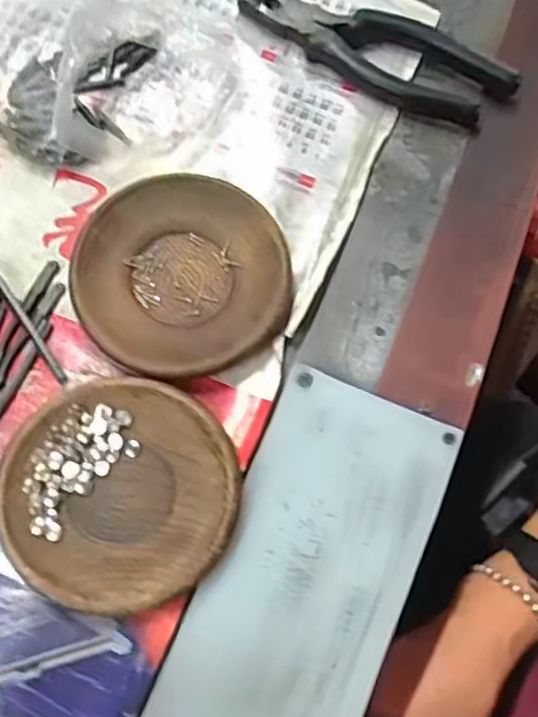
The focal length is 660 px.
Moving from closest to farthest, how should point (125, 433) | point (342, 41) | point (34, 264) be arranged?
point (125, 433), point (34, 264), point (342, 41)

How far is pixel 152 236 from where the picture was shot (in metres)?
0.369

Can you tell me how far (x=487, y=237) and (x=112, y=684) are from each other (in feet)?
1.014

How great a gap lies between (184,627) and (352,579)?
0.084 metres

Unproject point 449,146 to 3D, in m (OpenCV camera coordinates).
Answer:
(0.107, -0.126, 0.403)

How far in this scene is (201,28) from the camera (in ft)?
1.361

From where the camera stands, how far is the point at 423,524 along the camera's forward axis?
0.325m

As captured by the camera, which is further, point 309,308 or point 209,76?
point 209,76

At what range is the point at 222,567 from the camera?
1.033 feet

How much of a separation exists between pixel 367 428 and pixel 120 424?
126mm

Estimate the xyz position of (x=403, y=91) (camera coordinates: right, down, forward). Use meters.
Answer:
(0.079, -0.156, 0.398)

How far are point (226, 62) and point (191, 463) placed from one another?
0.244 metres

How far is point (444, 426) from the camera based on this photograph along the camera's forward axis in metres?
0.339

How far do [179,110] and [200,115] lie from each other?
0.014 m

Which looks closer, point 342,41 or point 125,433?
point 125,433

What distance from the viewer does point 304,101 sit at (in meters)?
0.405

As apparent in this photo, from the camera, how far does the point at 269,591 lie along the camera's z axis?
314 millimetres

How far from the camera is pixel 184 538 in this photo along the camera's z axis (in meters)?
0.314

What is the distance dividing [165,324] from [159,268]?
0.108ft

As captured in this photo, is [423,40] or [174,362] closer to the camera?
[174,362]

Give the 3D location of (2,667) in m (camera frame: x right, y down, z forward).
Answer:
(-0.126, 0.146, 0.303)

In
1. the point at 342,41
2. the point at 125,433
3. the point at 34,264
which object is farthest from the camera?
the point at 342,41

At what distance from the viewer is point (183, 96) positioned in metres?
0.407
